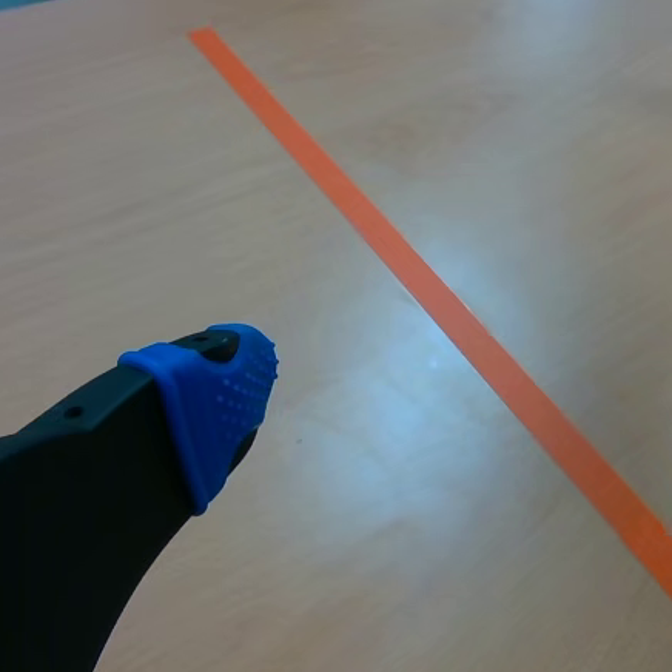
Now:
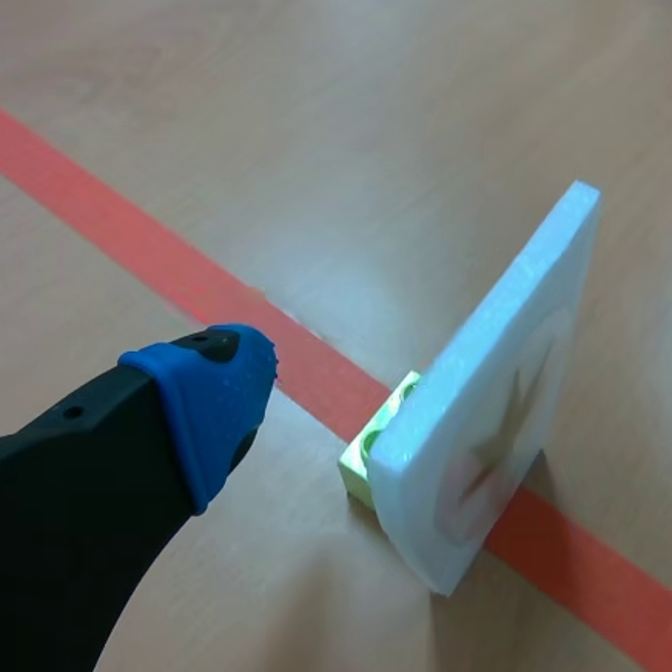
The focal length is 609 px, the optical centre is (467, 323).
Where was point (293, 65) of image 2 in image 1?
[498, 154]
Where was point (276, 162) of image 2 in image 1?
[476, 216]
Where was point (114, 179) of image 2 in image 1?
[383, 207]
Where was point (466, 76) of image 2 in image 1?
[607, 183]
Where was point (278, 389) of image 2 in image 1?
[453, 347]
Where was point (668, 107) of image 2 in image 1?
out of view
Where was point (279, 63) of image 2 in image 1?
[490, 151]
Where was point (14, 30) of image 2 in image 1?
[338, 101]
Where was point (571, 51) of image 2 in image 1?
out of view
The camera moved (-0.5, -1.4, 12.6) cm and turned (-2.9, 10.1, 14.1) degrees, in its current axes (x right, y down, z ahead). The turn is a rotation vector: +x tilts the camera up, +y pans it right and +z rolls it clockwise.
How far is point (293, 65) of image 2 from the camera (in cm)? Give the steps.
In image 1: (498, 154)
Lens distortion: small
Corrected for the turn = (498, 154) rotated by (2.9, -10.1, -14.1) degrees = (344, 129)
Shift in y = 129 - 65 = 64 px
Pixels from centre = 129 - 323 = -194 px
Depth = (focal length * move down - pixels from centre * move ahead) / shift = (609 * (-1.4) - (-194) * 12.6) / 64 = (-852.6 - (-2444.4)) / 64 = 1591.8 / 64 = 24.9 cm
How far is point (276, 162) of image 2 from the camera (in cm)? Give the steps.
In image 1: (476, 216)
Lens distortion: small
Corrected for the turn = (476, 216) rotated by (2.9, -10.1, -14.1) degrees = (337, 197)
Shift in x = 337 - 276 = 61 px
Pixels from centre = 337 - 467 = -130 px
Depth = (focal length * move right - pixels from centre * move ahead) / shift = (609 * (-0.5) - (-130) * 12.6) / 61 = (-304.5 - (-1638)) / 61 = 1333.5 / 61 = 21.9 cm
